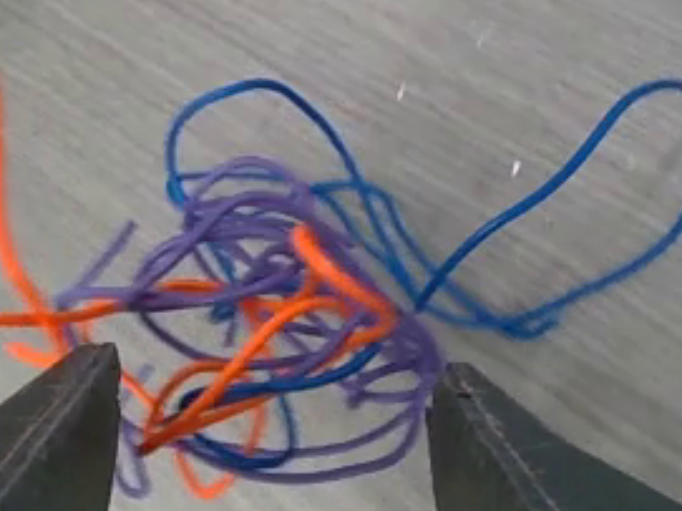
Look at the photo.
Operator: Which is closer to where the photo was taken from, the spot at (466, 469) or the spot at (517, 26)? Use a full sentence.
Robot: Between the spot at (466, 469) and the spot at (517, 26), the one more in the foreground is the spot at (466, 469).
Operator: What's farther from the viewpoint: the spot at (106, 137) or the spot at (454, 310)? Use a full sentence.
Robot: Of the spot at (106, 137) and the spot at (454, 310), the one farther from the camera is the spot at (106, 137).
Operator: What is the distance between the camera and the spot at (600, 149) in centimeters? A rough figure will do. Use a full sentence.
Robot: The estimated depth of the spot at (600, 149) from the camera is 21 centimeters.
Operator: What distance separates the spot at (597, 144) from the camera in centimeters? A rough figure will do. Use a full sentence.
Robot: Along the camera's viewing axis, the spot at (597, 144) is 21 centimeters out.
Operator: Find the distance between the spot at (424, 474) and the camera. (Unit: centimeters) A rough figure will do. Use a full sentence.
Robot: Measured from the camera, the spot at (424, 474) is 22 centimeters away.
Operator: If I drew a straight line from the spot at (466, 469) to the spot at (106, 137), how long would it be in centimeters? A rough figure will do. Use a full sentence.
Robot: distance from the spot at (466, 469) to the spot at (106, 137) is roughly 18 centimeters
